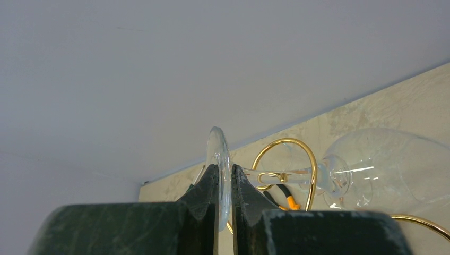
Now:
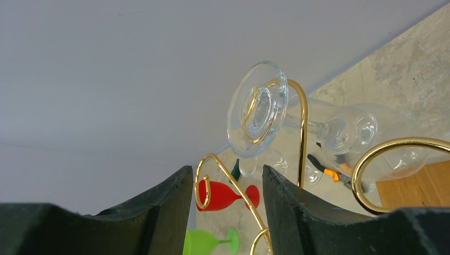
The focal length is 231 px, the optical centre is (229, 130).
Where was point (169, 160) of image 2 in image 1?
[113, 174]
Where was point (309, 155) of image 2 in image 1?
[265, 192]
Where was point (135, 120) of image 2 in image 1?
[91, 128]
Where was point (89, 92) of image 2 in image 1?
[48, 91]
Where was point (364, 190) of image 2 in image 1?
hidden
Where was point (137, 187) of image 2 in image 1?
[69, 200]
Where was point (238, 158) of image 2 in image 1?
[192, 183]
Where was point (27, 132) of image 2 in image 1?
out of view
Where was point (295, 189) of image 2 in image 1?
on the gripper
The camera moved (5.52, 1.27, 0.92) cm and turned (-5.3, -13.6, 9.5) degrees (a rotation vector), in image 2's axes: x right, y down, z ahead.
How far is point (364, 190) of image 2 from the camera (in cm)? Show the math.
Same point in image 1: hidden, so can't triangulate
Estimated depth ≈ 41.8 cm
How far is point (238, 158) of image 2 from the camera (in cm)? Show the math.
Same point in image 1: (192, 183)
Lens distortion: small
Without the rotation = (192, 183) rotated by (5.3, 13.6, -9.5) degrees = (254, 161)
Parallax in x = 254 - 238 = 16 px
Pixels from centre = 254 - 229 = 25 px
Depth = (focal length · move right - pixels from centre · move ahead) / parallax = (231 · 5.52 - 25 · 0.92) / 16 = (1275.12 - 23) / 16 = 1252.12 / 16 = 78.3 cm
